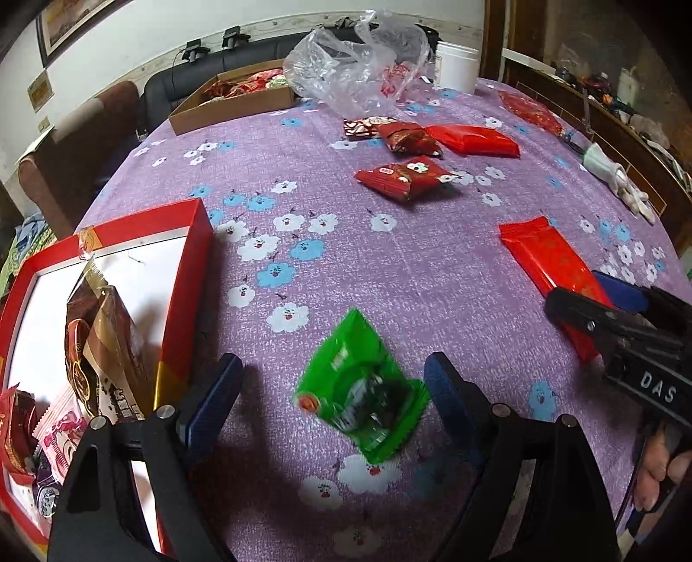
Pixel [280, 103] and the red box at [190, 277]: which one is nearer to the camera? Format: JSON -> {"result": "red box at [190, 277]"}
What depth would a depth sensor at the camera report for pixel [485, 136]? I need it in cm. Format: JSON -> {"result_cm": 22.5}
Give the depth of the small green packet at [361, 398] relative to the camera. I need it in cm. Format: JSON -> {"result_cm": 9.1}
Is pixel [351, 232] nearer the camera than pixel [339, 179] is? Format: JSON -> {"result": true}
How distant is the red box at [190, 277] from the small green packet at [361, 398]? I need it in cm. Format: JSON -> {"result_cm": 10.8}
